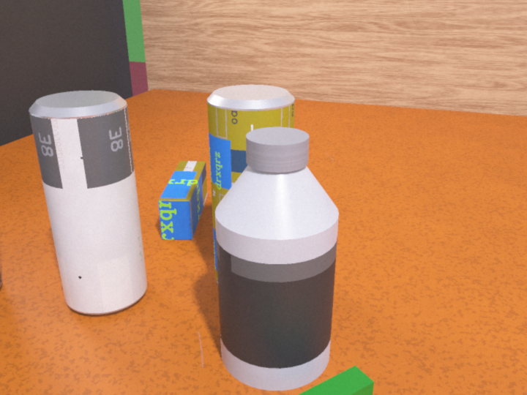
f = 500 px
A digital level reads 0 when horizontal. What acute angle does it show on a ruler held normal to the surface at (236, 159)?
~0°.

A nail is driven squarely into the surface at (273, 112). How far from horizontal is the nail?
~1°.

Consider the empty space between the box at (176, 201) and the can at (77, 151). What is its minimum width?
~5.4 cm.

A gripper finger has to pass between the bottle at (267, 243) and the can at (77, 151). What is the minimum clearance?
~6.7 cm.

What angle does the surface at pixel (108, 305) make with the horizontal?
~90°.

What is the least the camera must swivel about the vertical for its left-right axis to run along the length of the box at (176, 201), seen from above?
~88°.

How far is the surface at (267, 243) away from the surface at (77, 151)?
~12.1 cm.

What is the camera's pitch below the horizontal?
~24°.

